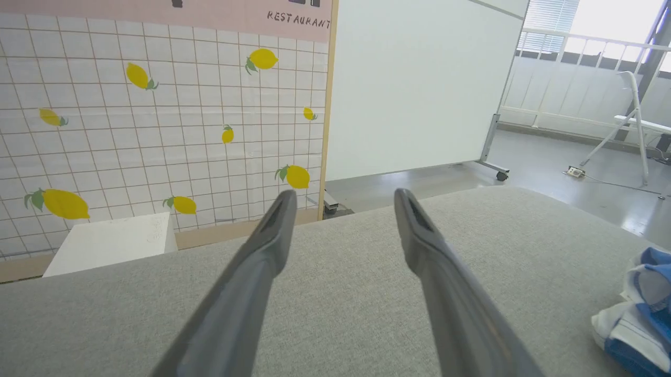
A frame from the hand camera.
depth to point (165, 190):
67.1 cm.
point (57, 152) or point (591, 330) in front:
Point (591, 330).
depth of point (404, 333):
20.5 cm.
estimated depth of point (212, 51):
59.6 cm.
